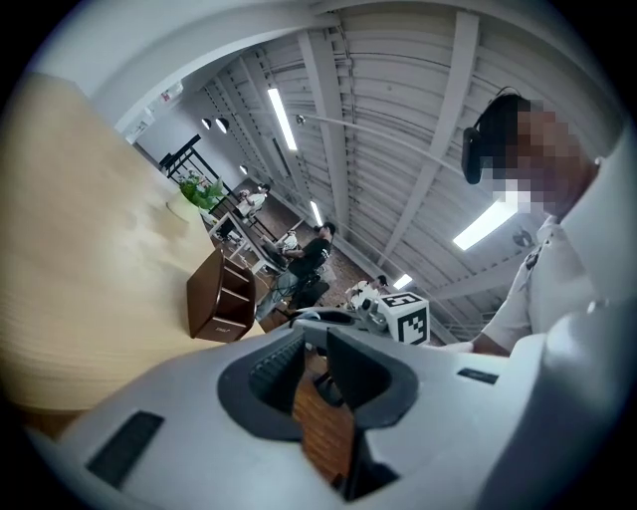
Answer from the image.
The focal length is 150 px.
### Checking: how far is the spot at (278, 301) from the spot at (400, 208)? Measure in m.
Measured in 3D, the distance from the spot at (278, 301) to the spot at (400, 208) is 2.436 metres.

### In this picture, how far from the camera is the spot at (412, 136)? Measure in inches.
The spot at (412, 136) has a depth from the camera of 50.8 inches.

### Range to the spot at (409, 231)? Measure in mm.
The camera is separated from the spot at (409, 231) by 2648 millimetres.

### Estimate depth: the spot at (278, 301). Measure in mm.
From where the picture was taken, the spot at (278, 301) is about 1699 millimetres away.

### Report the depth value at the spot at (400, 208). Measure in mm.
From where the picture was taken, the spot at (400, 208) is about 2372 millimetres away.

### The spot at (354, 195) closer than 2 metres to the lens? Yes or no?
no

